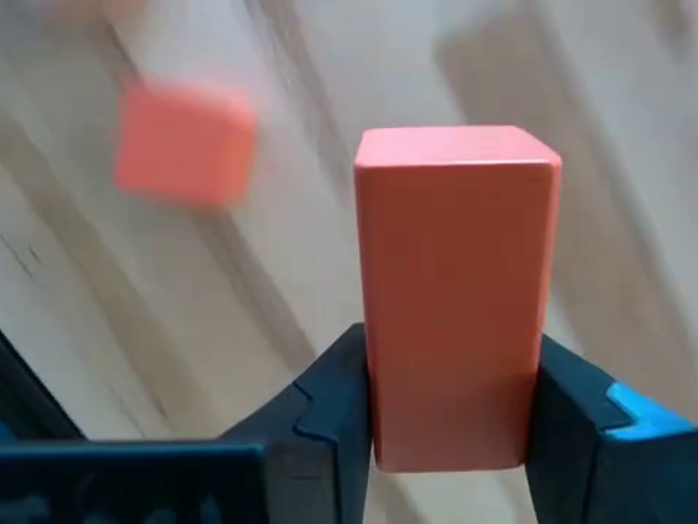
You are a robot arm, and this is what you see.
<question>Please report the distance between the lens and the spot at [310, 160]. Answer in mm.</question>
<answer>Its depth is about 166 mm.</answer>
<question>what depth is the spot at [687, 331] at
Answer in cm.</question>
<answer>Roughly 18 cm.</answer>
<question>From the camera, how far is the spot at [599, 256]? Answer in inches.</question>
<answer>7 in from the camera.</answer>
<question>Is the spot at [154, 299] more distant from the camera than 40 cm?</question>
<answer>no</answer>
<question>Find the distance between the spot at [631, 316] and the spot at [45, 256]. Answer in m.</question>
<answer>Roughly 0.22 m.</answer>
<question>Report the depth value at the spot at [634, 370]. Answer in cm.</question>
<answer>Roughly 18 cm.</answer>
